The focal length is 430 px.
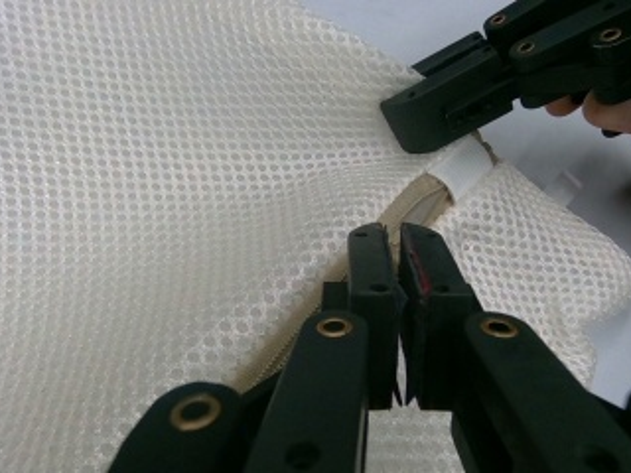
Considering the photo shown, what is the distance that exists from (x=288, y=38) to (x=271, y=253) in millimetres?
83

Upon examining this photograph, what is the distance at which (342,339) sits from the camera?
2.67 inches

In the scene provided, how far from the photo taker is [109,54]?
171 millimetres

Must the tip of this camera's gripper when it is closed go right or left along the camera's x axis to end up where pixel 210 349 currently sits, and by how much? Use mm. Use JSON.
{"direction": "left", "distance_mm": 45}

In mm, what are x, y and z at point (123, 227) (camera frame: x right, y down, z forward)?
(-69, -3, 160)

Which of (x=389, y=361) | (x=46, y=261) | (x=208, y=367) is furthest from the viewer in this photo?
(x=46, y=261)

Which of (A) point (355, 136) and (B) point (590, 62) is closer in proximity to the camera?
(B) point (590, 62)

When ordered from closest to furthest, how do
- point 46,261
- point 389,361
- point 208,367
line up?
point 389,361, point 208,367, point 46,261

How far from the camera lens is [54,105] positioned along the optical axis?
16.9cm

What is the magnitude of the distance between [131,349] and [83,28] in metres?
0.126

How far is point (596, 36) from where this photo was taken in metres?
0.108

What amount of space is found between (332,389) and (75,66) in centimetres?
16.9

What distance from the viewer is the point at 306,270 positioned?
0.123 meters

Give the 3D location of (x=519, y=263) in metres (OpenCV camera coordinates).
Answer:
(0.072, 0.009, 0.146)

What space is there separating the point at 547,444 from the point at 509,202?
12.2cm

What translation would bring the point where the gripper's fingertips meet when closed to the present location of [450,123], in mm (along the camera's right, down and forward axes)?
(27, -45, 28)

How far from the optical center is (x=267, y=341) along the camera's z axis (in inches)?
4.44

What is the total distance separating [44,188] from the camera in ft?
0.525

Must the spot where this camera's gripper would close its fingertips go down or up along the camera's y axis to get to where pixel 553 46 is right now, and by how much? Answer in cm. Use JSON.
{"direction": "up", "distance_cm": 6.0}

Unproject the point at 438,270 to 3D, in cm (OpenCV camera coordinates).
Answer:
(2.4, 0.7, 8.1)

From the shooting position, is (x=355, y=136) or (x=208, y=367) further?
(x=355, y=136)

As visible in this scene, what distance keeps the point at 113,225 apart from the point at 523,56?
14.7 cm

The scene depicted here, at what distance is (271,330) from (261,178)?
0.239 ft

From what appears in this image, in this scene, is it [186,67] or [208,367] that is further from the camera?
[186,67]

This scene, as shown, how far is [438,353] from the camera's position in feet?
0.241

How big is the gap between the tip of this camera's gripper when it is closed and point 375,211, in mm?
31

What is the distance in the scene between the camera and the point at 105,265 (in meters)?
0.150
